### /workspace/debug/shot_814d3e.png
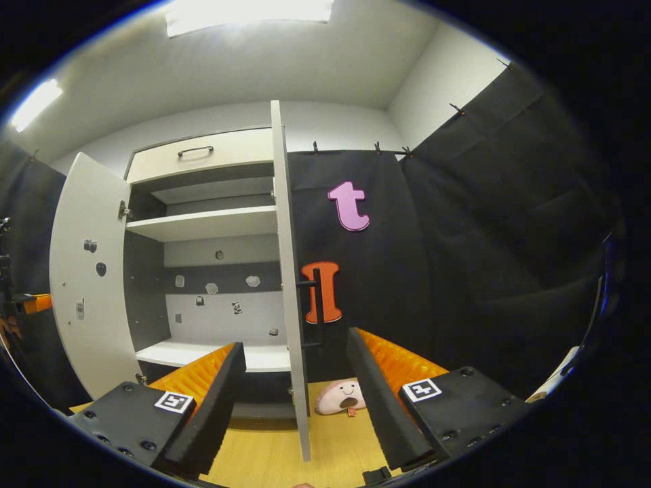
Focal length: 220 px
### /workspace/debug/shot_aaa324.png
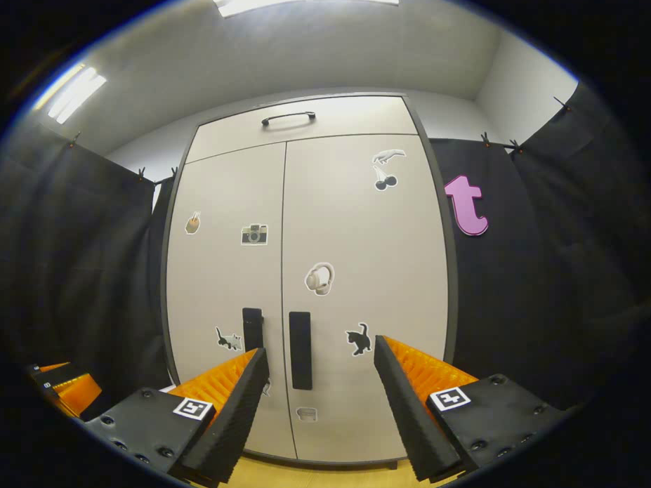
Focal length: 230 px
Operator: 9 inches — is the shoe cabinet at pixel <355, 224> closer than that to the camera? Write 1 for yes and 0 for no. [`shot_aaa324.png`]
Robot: 0
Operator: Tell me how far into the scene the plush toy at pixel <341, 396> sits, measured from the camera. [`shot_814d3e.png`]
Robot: Around 14.3 inches.
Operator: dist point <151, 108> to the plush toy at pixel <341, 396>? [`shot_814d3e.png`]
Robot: It comes to 93.4 inches.
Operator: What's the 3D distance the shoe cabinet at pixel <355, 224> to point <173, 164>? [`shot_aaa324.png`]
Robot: Around 66.9 inches.
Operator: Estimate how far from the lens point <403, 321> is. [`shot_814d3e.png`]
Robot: The camera is 23.1 inches from point <403, 321>.
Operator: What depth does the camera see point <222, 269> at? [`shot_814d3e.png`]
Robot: It's roughly 18.7 inches from the lens.
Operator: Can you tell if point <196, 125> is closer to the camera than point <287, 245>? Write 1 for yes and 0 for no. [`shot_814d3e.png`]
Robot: 0
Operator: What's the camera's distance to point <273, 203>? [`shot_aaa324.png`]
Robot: The depth is 14.6 inches.
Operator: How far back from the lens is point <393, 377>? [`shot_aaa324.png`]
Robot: It's roughly 3.7 inches from the lens.
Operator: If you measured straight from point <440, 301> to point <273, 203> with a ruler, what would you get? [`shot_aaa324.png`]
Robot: My estimate is 12.8 inches.
